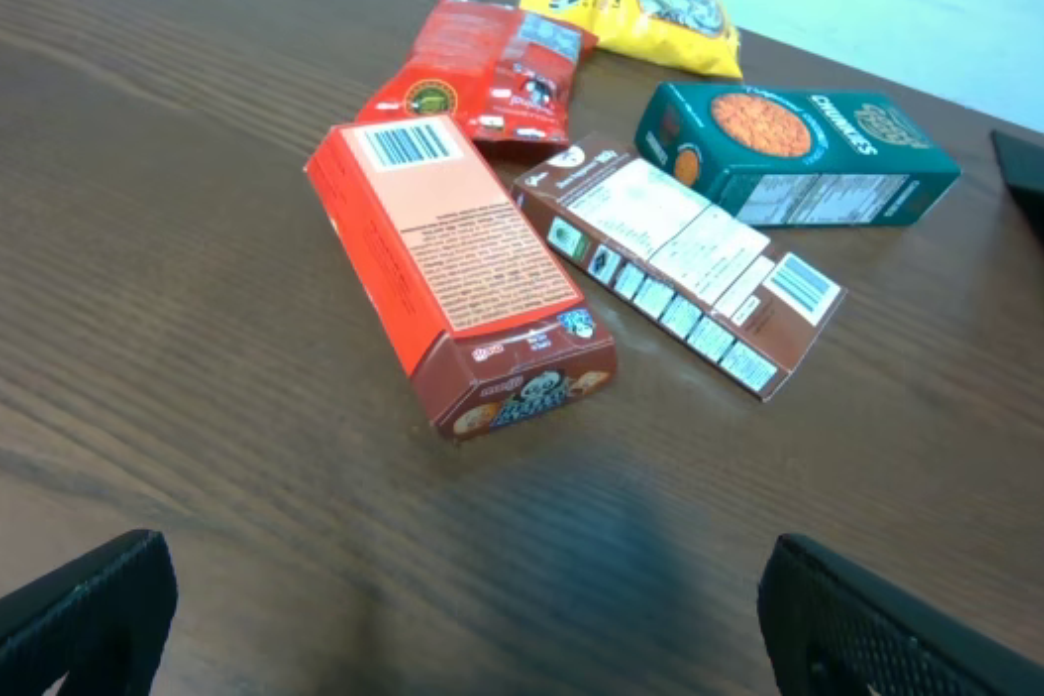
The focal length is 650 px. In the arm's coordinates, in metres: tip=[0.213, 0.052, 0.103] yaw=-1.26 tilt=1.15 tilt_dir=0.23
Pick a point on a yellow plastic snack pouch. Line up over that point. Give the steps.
Yellow plastic snack pouch: at (658, 20)
Going straight down, the gripper lands: below the image
Gap right in the image ≈ 0.147 m
Gap up in the image ≈ 0.409 m
Image right, in the arm's axes = (cos(yaw), sin(yaw)) = (cos(-1.26), sin(-1.26)) = (0.306, -0.952)
Image up, in the arm's axes = (-sin(yaw), cos(yaw)) = (0.952, 0.306)
Move = gap right * image right + gap up * image up = 0.147 * (0.306, -0.952) + 0.409 * (0.952, 0.306) = (0.434, -0.015) m
Goal = tip + move = (0.213, 0.052) + (0.434, -0.015) = (0.647, 0.037) m
Length of the move = sqrt(0.434^2 + (-0.015)^2) = 0.434 m
Already lined up (within 0.02 m)? 0.434 >= 0.02, so no
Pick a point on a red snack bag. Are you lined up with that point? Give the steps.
Red snack bag: at (490, 64)
Going straight down, the gripper lands: below the image
Gap right in the image ≈ 0.029 m
Gap up in the image ≈ 0.309 m
Image right, in the arm's axes = (cos(yaw), sin(yaw)) = (cos(-1.26), sin(-1.26)) = (0.306, -0.952)
Image up, in the arm's axes = (-sin(yaw), cos(yaw)) = (0.952, 0.306)
Move = gap right * image right + gap up * image up = 0.029 * (0.306, -0.952) + 0.309 * (0.952, 0.306) = (0.303, 0.067) m
Goal = tip + move = (0.213, 0.052) + (0.303, 0.067) = (0.516, 0.119) m
Length of the move = sqrt(0.303^2 + 0.067^2) = 0.310 m
Lined up (within 0.02 m)? 0.310 >= 0.02, so no
